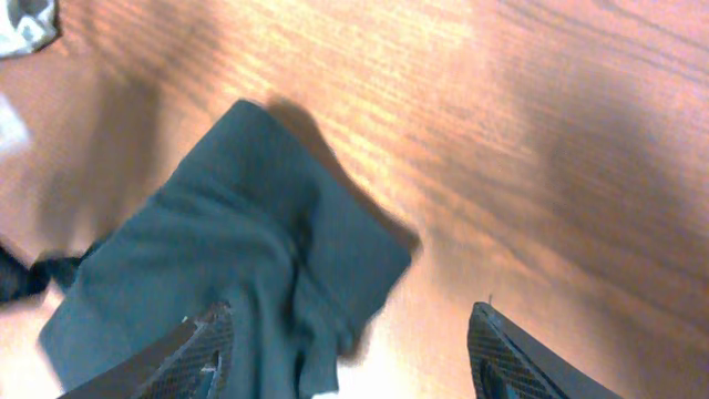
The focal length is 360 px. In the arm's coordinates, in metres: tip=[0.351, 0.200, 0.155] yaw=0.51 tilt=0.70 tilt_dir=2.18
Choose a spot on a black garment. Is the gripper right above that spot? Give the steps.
Black garment: pixel (252, 236)
Where the gripper would land: (372, 309)
Offset right in the picture ≈ -0.083 m
Offset up in the picture ≈ 0.049 m
Picture right, in the arm's axes = (cos(yaw), sin(yaw)) = (cos(0.51), sin(0.51)) = (0.873, 0.488)
Picture up, in the arm's axes = (-sin(yaw), cos(yaw)) = (-0.488, 0.873)
Move = offset right × picture right + offset up × picture up = -0.083 × (0.873, 0.488) + 0.049 × (-0.488, 0.873) = (-0.096, 0.002) m
Target = tip + move = (0.351, 0.200) + (-0.096, 0.002) = (0.255, 0.202) m
Distance to move = √((-0.096)² + 0.002²) = 0.096 m
Lined up (within 0.02 m)? 0.096 ≥ 0.02, so no
